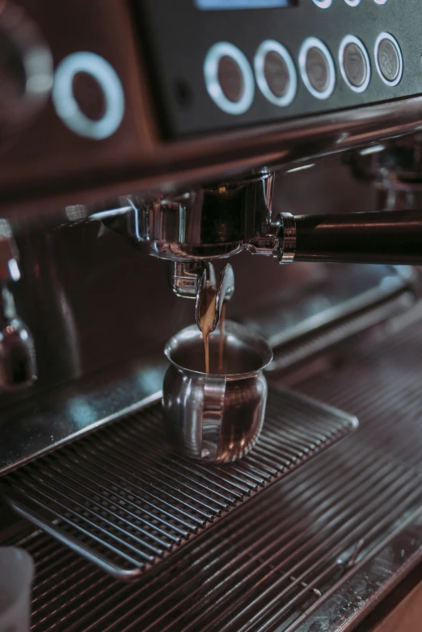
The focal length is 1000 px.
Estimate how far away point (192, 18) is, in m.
0.380
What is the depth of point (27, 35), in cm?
34.5
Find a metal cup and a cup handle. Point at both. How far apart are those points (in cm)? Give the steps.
Metal cup: at (214, 395), depth: about 53.2 cm
Cup handle: at (213, 415), depth: about 53.5 cm
Difference across the image: about 1.1 cm
Depth difference = 53.5 - 53.2 = 0.3 cm
Distance = sqrt(difference across the image^2 + depth difference^2) = sqrt(1.1^2 + 0.3^2) = 1.1 cm
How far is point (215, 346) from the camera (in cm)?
59.4
